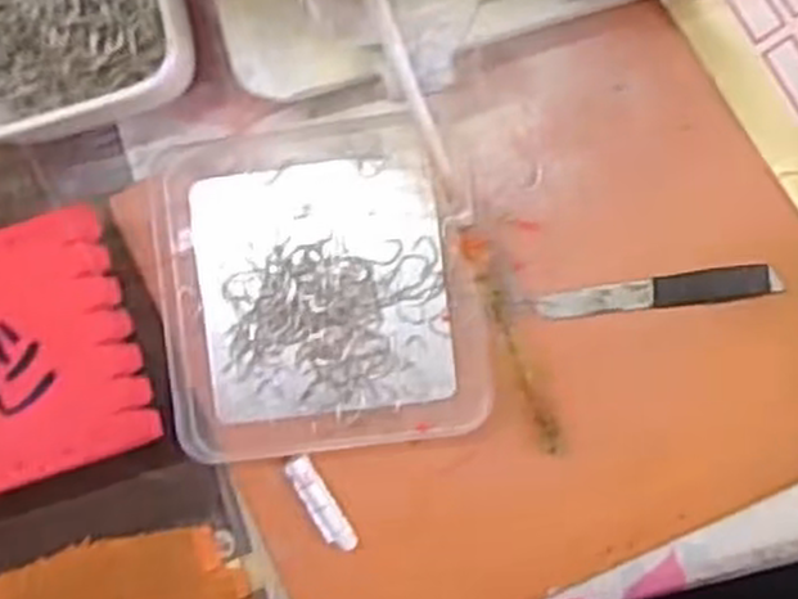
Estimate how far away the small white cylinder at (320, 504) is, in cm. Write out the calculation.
Opposite edges: (294, 457), (349, 552)
Physical size across the view ≈ 3.7 cm
Size in pixels = sqrt((349 - 294)^2 + (552 - 457)^2) = 110 px
Focal length ≈ 1010 px
Distance = focal length * physical size / size in pixels = 1010 * 3.7 / 110 = 34.0 cm
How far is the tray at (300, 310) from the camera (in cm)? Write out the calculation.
Opposite edges: (296, 125), (341, 449)
Physical size across the view ≈ 10.9 cm
Size in pixels = sqrt((341 - 296)^2 + (449 - 125)^2) = 327 px
Distance = focal length * physical size / size in pixels = 1010 * 10.9 / 327 = 33.7 cm
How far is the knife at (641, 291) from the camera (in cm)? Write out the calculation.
Opposite edges: (529, 309), (781, 278)
Physical size across the view ≈ 8.3 cm
Size in pixels = sqrt((781 - 529)^2 + (309 - 278)^2) = 254 px
Distance = focal length * physical size / size in pixels = 1010 * 8.3 / 254 = 33.0 cm
